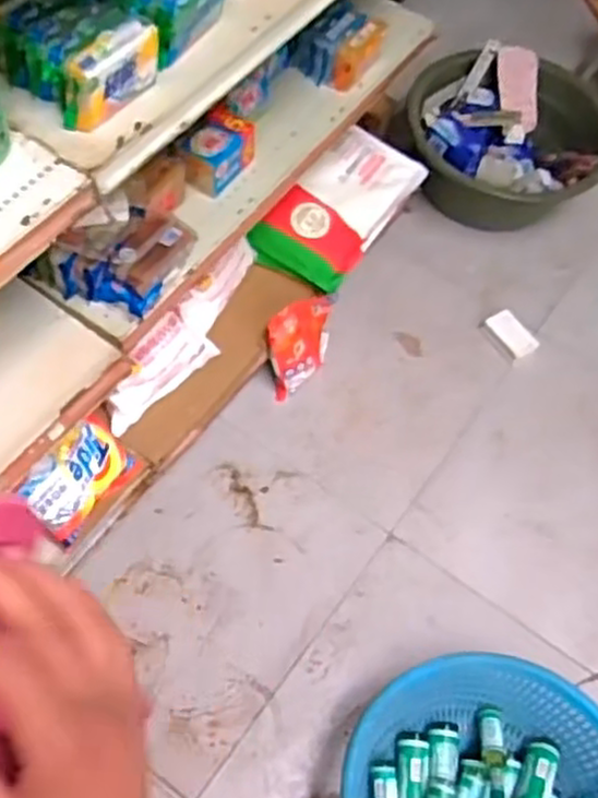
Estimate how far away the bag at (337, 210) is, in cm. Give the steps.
Endpoints: (386, 143), (282, 272)
Real span ≈ 33.1 cm
Apparent span = √((386 − 282)² + (272 − 143)²) = 166 px
Focal length ≈ 800 px
Distance from the camera = focal length × real span ÷ apparent span = 800 × 33.1 ÷ 166 = 159.5 cm
